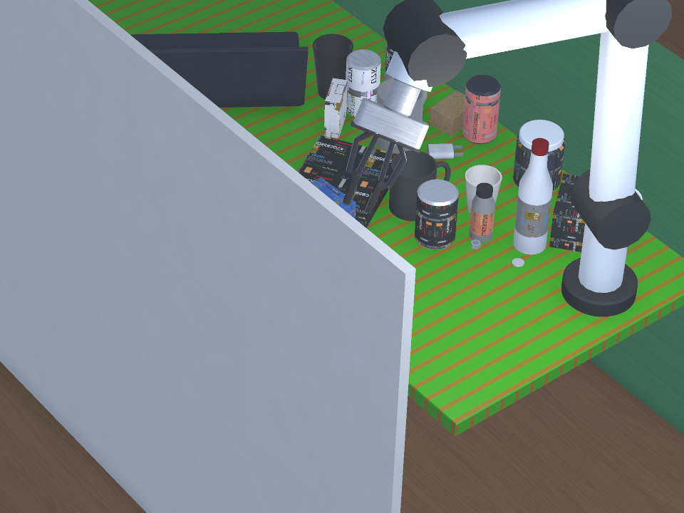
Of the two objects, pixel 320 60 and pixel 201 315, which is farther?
pixel 320 60

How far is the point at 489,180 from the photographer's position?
3998 millimetres

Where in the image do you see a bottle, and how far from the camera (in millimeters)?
(534,202), 3843 millimeters

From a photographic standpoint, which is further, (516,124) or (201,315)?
(516,124)

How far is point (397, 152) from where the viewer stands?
4.132 metres

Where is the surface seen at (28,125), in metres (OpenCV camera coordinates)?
(-0.597, -0.250, 4.137)

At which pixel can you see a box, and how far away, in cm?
[335,107], 411.8 cm

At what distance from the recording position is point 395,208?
13.070 ft

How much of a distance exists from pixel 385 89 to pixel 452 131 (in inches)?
6.16

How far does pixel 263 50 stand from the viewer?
13.224 feet

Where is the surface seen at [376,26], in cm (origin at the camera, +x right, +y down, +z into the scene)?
(7.9, -52.5, 497.0)

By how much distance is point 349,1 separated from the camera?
5.019 metres

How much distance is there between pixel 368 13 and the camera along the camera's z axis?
16.318 ft

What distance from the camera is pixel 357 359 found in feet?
11.395

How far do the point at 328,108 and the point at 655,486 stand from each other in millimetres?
1102

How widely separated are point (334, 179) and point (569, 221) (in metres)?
0.451

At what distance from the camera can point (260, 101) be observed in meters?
4.216

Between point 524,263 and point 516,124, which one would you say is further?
point 516,124

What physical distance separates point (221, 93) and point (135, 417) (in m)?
0.667
